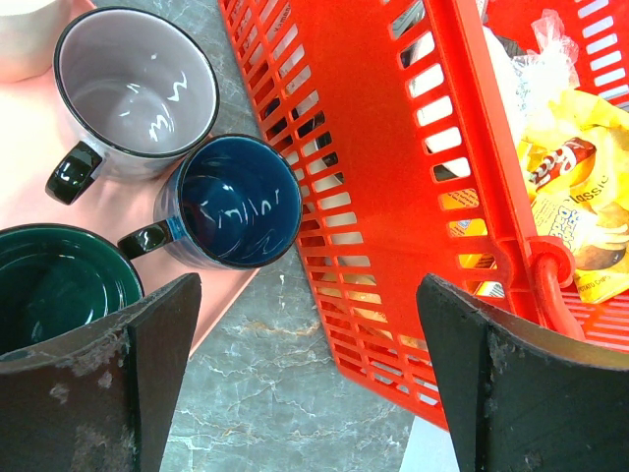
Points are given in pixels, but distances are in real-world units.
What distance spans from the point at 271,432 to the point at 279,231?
0.185 m

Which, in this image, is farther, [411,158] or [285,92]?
[285,92]

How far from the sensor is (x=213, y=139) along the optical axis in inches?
9.55

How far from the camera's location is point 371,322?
298mm

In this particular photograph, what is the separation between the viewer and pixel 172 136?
0.296m

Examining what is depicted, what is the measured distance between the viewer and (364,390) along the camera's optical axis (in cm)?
40.3

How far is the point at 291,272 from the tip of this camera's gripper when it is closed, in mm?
220

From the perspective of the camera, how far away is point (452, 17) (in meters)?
0.160

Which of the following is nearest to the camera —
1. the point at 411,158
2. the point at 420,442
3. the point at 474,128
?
the point at 474,128

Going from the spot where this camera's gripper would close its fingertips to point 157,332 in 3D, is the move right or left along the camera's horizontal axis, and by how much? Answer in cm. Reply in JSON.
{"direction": "left", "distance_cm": 4.3}

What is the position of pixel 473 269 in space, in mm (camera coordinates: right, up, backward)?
(85, -17, -203)

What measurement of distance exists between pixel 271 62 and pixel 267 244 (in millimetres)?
142

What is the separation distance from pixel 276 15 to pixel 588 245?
1.177 feet

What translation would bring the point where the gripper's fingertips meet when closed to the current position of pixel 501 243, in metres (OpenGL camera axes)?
(0.087, 0.015, -0.023)

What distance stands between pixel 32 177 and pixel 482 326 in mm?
288

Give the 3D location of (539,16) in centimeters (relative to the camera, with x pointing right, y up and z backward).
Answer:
(22.4, 21.8, -37.6)

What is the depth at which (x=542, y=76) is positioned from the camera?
31.0 cm

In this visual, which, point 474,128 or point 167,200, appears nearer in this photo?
point 474,128

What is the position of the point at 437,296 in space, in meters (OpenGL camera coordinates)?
(0.042, -0.020, -0.128)

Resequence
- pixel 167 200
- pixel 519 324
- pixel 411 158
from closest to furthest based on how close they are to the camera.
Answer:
1. pixel 519 324
2. pixel 411 158
3. pixel 167 200

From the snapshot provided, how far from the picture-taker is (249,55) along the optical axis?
324 millimetres

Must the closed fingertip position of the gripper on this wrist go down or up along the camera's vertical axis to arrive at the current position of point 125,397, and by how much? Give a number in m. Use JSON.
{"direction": "down", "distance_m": 0.021}

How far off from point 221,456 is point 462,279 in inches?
9.53

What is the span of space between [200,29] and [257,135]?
10.4 centimetres

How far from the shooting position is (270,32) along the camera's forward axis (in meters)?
0.290

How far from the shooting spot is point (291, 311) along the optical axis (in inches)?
14.30

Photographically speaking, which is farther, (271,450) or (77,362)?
(271,450)
